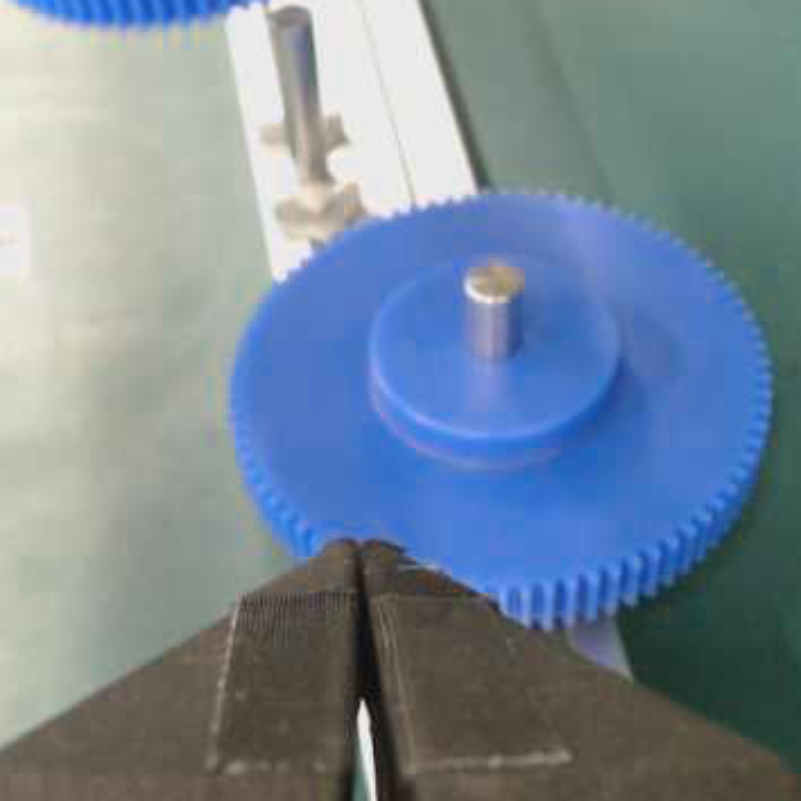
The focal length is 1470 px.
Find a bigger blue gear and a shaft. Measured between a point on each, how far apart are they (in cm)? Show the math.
Bigger blue gear: at (503, 406), depth ~ 30.4 cm
Shaft: at (293, 80), depth ~ 37.6 cm
Difference across the image ~ 10.1 cm
Depth difference = 37.6 - 30.4 = 7.2 cm
Distance = sqrt(difference across the image**2 + depth difference**2) = sqrt(10.1**2 + 7.2**2) = 12.4 cm
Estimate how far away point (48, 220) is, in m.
0.44
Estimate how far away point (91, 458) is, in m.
0.39
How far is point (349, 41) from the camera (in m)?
0.45
